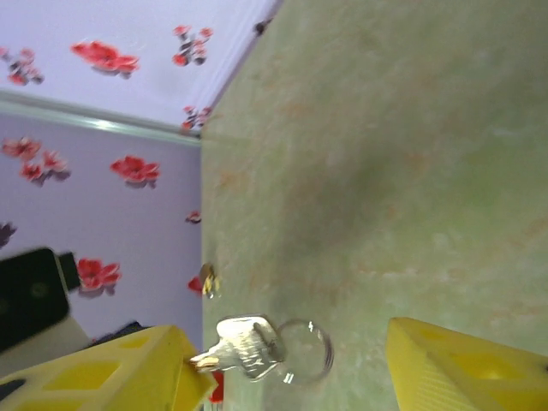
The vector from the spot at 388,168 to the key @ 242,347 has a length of 10in.
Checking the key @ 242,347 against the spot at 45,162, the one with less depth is the key @ 242,347.
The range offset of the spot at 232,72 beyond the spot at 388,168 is 16in.
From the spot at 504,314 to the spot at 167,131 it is 34in.
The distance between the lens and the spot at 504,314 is 8in.
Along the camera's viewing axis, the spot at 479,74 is 10in out.
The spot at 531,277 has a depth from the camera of 8in.
